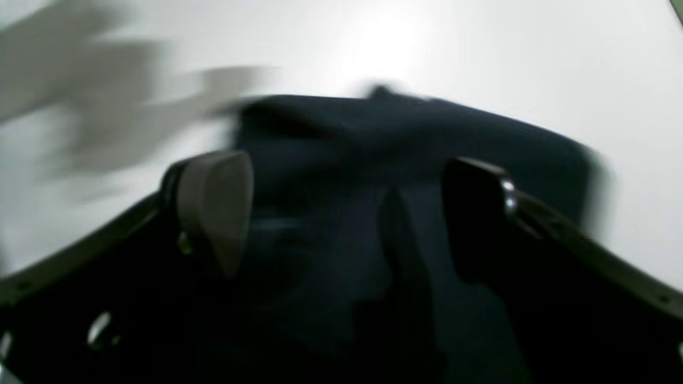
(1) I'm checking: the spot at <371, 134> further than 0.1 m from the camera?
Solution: yes
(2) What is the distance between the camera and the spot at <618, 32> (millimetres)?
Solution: 292
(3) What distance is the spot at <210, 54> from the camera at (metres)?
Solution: 0.184
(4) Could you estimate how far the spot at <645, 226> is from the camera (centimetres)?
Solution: 28.6
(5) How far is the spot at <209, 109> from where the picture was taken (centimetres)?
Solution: 18.2
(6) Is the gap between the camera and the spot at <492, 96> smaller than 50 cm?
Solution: yes
